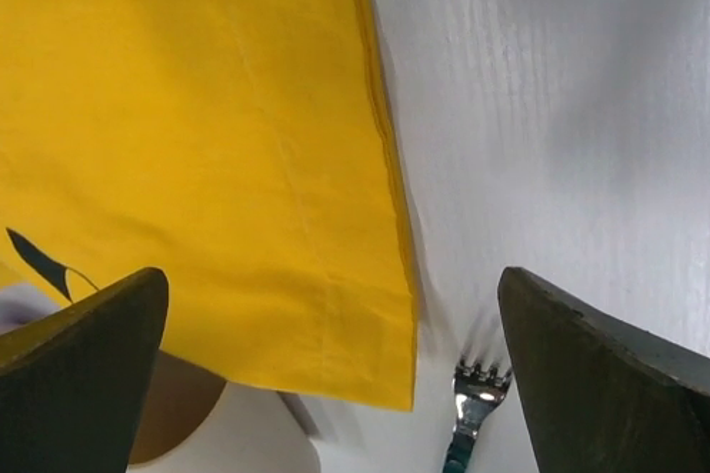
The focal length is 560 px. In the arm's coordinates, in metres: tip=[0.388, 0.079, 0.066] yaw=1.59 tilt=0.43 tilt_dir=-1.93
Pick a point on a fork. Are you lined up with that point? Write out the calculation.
Fork: at (480, 387)
Spot straight below the gripper: (393, 168)
Gap right in the picture ≈ 0.047 m
Gap up in the picture ≈ -0.111 m
Picture right, in the arm's axes = (cos(yaw), sin(yaw)) = (cos(1.59), sin(1.59)) = (-0.019, 1.000)
Picture up, in the arm's axes = (-sin(yaw), cos(yaw)) = (-1.000, -0.019)
Move = gap right · picture right + gap up · picture up = 0.047 · (-0.019, 1.000) + (-0.111) · (-1.000, -0.019) = (0.110, 0.049) m
Goal = tip + move = (0.388, 0.079) + (0.110, 0.049) = (0.498, 0.128) m
Distance to move = √(0.110² + 0.049²) = 0.120 m
Lined up (within 0.02 m)? 0.120 ≥ 0.02, so no
